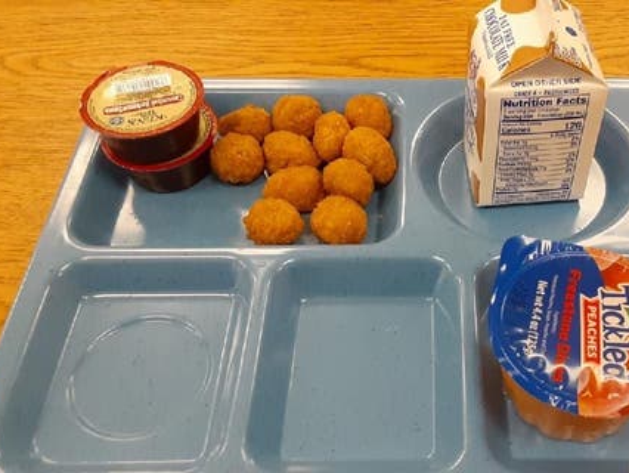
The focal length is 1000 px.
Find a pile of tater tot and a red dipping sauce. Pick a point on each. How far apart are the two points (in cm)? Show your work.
Pile of tater tot: pixel (307, 166), depth ~ 61.1 cm
Red dipping sauce: pixel (145, 111), depth ~ 57.7 cm
Gap in the image plane ~ 9.4 cm
Depth gap = 61.1 - 57.7 = 3.4 cm
Distance = sqrt(gap in the image plane**2 + depth gap**2) = sqrt(9.4**2 + 3.4**2) = 10.0 cm
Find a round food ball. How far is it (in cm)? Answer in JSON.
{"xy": [273, 222], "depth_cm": 57.0}
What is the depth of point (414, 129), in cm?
62.0
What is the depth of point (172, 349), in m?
0.538
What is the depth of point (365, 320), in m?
0.559
